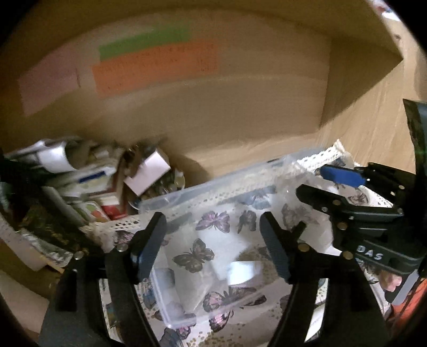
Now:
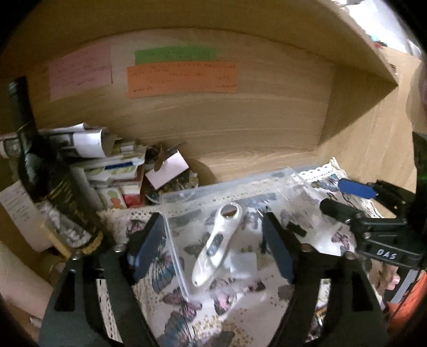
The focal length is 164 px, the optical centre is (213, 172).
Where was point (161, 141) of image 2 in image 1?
[140, 140]
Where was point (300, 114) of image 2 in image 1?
[296, 93]
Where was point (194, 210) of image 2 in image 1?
[184, 214]
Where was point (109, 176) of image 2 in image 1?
[82, 191]
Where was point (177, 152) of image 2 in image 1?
[155, 152]
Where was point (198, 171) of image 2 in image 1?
[185, 169]
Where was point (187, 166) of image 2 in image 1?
[168, 166]
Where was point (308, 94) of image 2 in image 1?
[303, 71]
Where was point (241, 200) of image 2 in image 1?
[236, 196]
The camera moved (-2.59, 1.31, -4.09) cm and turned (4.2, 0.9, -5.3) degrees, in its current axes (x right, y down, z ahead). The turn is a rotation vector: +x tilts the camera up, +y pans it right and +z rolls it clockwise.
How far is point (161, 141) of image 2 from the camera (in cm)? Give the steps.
Match in image 1: (140, 140)
Lens distortion: too large to triangulate
Estimated depth: about 31.6 cm
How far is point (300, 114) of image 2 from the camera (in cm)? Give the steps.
Match in image 1: (296, 93)
Lens distortion: too large to triangulate
Estimated depth: about 37.6 cm
